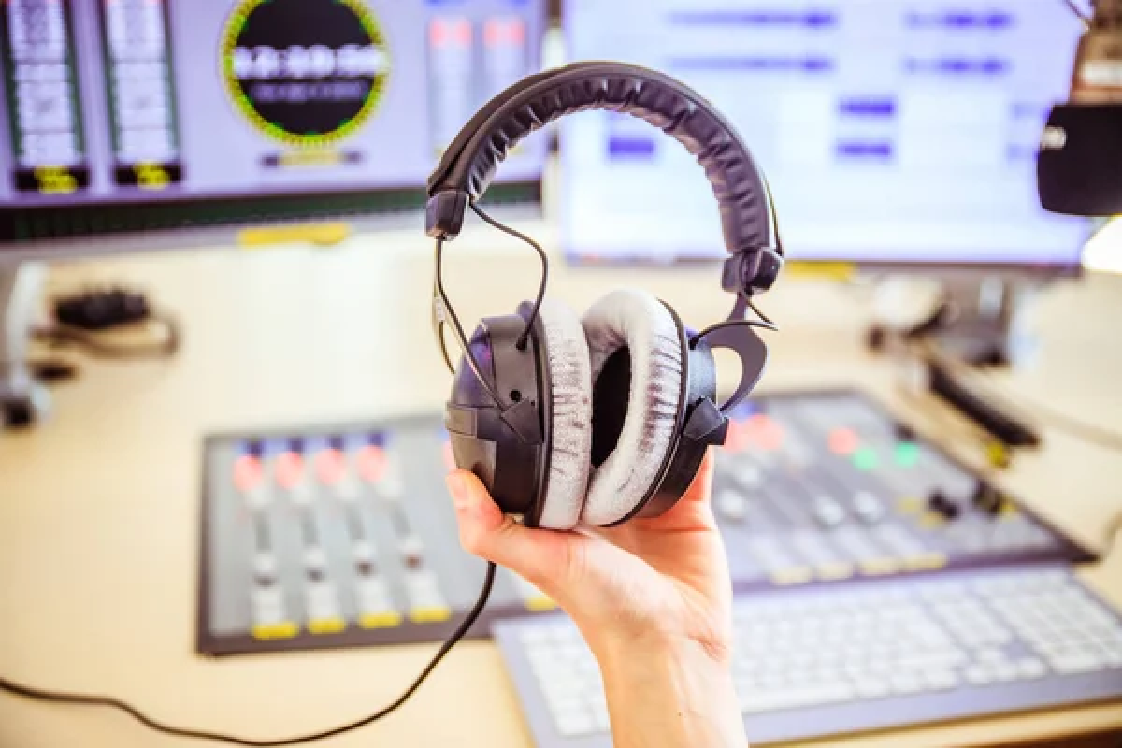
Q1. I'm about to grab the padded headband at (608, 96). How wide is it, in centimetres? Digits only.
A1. 13.2

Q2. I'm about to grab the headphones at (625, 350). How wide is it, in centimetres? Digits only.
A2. 15.0

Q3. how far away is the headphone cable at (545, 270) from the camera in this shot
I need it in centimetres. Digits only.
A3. 73.9

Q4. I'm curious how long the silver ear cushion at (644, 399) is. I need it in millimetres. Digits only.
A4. 102

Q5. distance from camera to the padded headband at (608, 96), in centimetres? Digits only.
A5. 75.7

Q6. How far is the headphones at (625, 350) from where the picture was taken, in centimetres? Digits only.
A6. 81.5

